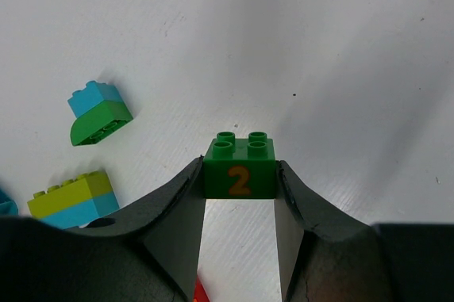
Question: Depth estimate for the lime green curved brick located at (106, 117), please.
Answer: 26.8cm

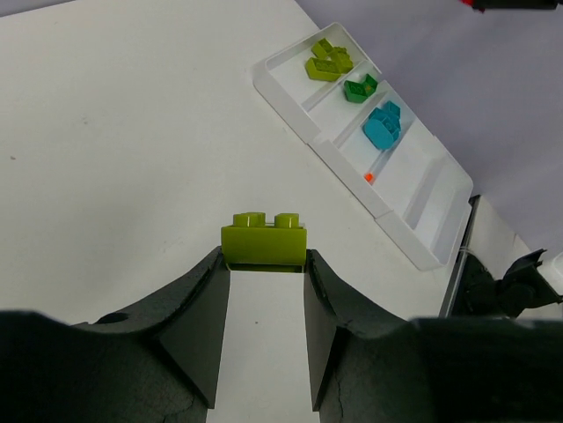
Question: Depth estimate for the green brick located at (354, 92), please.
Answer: 64.1cm

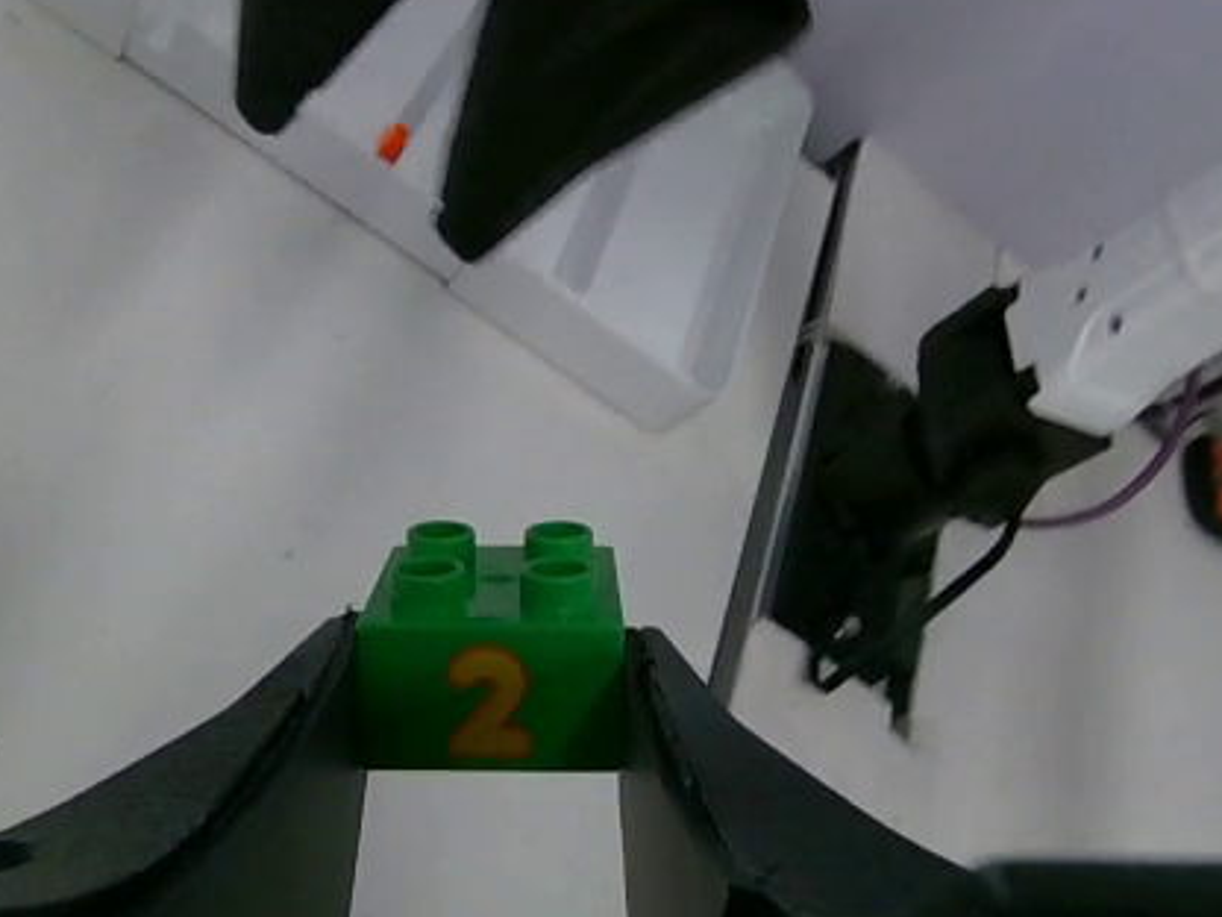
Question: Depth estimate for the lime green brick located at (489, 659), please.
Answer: 13.2cm

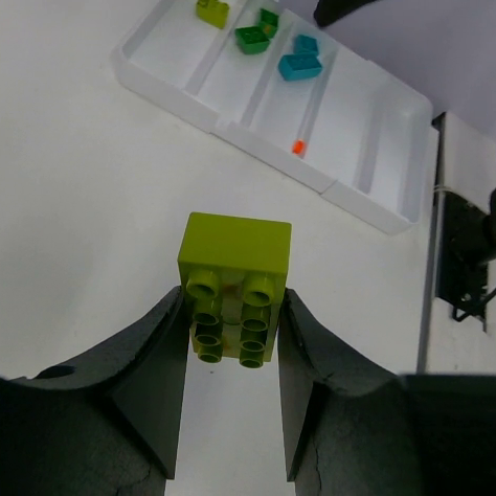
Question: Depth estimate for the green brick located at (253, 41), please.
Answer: 58.6cm

